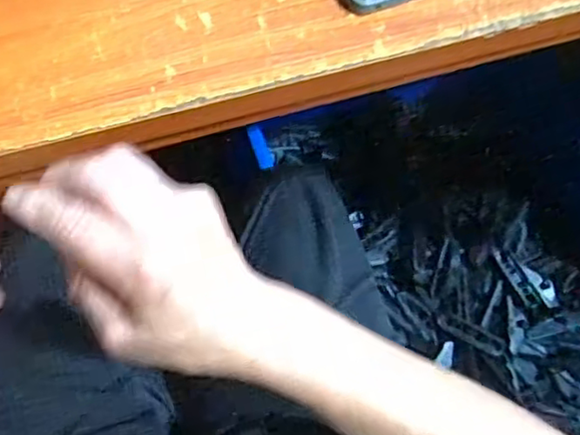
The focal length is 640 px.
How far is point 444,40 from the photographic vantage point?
47.0cm

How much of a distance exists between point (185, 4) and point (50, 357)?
0.257m

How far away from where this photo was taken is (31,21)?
1.326 ft

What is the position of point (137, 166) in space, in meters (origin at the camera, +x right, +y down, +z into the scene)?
(-0.078, -0.025, 0.310)

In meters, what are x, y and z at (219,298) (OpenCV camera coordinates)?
(-0.039, 0.042, 0.325)

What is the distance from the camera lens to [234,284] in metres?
0.333

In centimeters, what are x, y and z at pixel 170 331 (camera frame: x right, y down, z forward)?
(-6.0, 5.6, 30.2)

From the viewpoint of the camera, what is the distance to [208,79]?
0.418m

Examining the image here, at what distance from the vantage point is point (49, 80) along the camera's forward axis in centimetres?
38.9

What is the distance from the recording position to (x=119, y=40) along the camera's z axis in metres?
0.415

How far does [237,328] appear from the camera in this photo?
325 millimetres

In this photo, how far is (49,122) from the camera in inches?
14.86

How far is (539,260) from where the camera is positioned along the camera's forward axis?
35.17 inches
